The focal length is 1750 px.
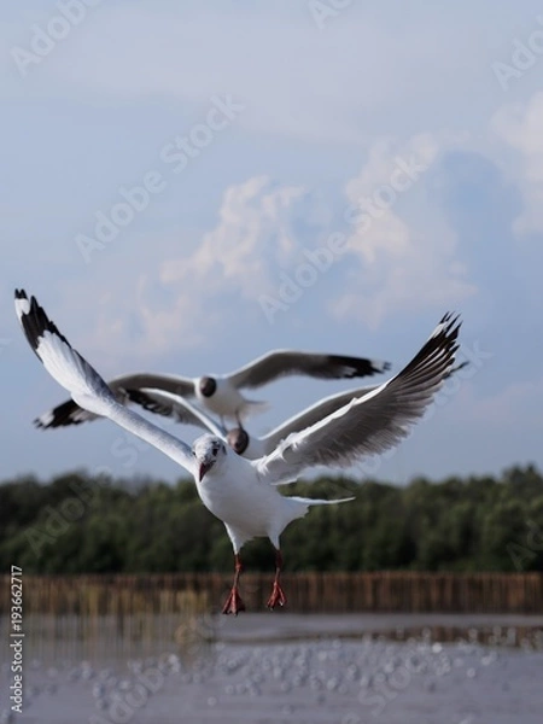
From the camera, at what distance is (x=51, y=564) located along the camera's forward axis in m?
44.3

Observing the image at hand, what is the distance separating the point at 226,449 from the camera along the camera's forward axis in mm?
7305

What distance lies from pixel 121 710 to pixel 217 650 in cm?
966

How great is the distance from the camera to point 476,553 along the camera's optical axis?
42.1m

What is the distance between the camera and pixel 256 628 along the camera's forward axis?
4022 cm

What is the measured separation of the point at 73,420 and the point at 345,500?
5522mm

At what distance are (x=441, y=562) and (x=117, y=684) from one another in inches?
656

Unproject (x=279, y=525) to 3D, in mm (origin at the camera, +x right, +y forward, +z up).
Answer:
(33, 7457, -697)

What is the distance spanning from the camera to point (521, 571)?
41125 mm

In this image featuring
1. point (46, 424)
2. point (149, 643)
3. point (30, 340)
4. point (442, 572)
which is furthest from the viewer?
point (442, 572)

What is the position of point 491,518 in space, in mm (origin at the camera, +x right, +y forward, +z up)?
(5172, 41062, -3670)

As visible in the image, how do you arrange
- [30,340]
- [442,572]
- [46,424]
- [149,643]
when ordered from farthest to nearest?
[442,572]
[149,643]
[46,424]
[30,340]

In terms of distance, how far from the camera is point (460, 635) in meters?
34.7

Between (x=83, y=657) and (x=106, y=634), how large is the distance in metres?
3.22

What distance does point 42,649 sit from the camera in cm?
3338

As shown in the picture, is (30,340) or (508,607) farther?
(508,607)

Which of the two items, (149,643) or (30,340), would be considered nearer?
(30,340)

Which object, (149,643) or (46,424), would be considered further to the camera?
(149,643)

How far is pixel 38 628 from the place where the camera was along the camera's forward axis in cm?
3647

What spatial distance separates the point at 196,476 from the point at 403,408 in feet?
3.02

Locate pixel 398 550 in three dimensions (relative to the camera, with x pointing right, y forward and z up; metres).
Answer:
(3.10, 42.59, -4.60)

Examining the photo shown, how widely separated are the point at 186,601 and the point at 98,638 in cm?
191

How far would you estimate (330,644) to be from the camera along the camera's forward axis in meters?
32.9
